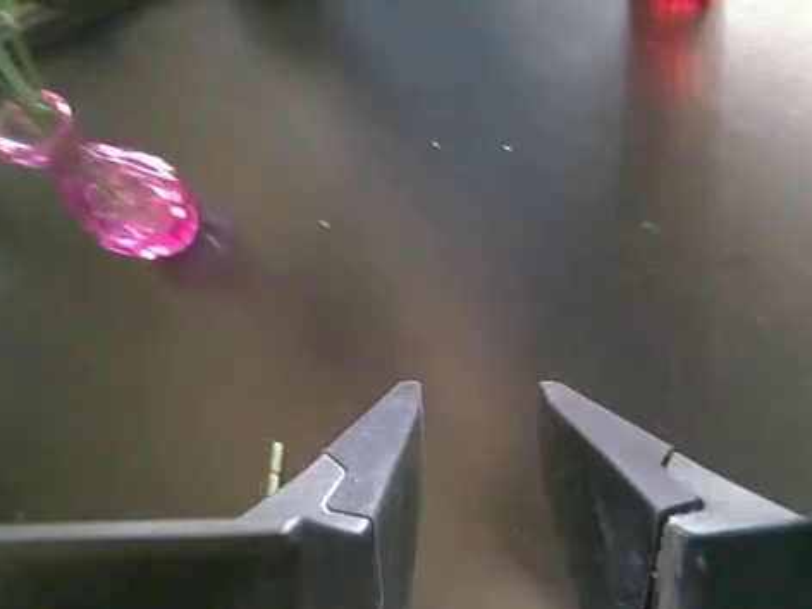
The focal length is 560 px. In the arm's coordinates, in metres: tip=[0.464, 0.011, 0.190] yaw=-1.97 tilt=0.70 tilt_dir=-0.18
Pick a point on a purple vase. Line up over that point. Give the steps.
Purple vase: at (129, 203)
Going straight down, the gripper lands at: (526, 462)
Offset right in the image ≈ -0.210 m
Offset up in the image ≈ 0.138 m
Image right, in the arm's axes = (cos(yaw), sin(yaw)) = (cos(-1.97), sin(-1.97)) = (-0.389, -0.921)
Image up, in the arm's axes = (-sin(yaw), cos(yaw)) = (0.921, -0.389)
Move = offset right × image right + offset up × image up = -0.210 × (-0.389, -0.921) + 0.138 × (0.921, -0.389) = (0.209, 0.140) m
Target = tip + move = (0.464, 0.011) + (0.209, 0.140) = (0.673, 0.151) m
Distance to move = √(0.209² + 0.140²) = 0.252 m
Lined up before the move (within 0.02 m)? 0.252 ≥ 0.02, so no
